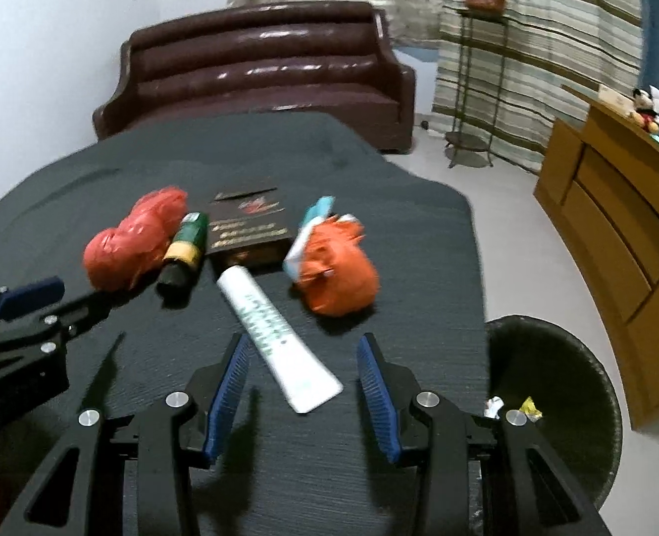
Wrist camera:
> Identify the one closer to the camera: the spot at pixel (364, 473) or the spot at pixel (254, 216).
the spot at pixel (364, 473)
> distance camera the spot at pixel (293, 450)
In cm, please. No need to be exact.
10 cm
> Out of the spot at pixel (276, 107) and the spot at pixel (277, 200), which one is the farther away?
the spot at pixel (276, 107)
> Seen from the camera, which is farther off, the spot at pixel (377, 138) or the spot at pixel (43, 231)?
the spot at pixel (377, 138)
